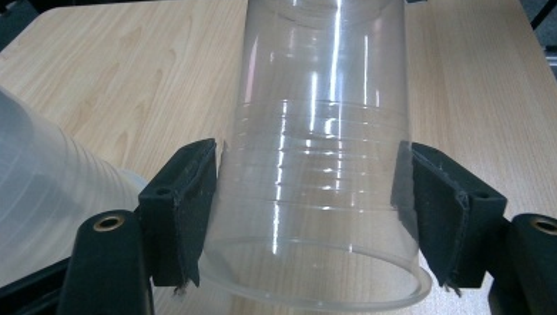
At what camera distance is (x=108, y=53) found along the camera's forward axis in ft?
1.16

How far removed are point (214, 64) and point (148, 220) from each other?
267 millimetres

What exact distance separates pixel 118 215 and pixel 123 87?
0.29 meters

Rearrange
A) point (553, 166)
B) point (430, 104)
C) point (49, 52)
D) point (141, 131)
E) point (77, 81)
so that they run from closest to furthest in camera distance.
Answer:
point (553, 166)
point (430, 104)
point (141, 131)
point (77, 81)
point (49, 52)

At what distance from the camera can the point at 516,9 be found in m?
0.29

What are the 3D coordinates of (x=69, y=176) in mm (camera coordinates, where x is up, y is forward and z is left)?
(-5, 83, 57)

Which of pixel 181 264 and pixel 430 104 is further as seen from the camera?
pixel 430 104

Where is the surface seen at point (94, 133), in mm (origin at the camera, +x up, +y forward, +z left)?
(22, 282, 169)

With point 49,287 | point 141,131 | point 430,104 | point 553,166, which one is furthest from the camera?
point 141,131

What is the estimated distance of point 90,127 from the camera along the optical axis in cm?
28.7

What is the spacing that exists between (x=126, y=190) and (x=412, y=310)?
15.4 centimetres

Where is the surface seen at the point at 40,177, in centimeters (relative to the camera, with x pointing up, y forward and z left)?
(-0.5, 7.5, 5.8)

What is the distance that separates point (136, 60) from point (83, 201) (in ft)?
0.97

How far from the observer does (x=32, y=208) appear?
0.07 metres

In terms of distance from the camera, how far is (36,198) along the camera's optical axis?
73mm

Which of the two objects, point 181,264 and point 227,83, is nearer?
point 181,264

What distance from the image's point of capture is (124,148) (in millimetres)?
264

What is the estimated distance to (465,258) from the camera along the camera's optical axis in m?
0.07

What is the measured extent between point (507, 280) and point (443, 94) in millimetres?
212

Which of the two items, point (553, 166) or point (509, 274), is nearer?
point (509, 274)

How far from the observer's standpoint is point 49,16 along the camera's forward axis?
1.423 ft

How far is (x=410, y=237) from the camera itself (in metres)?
0.08
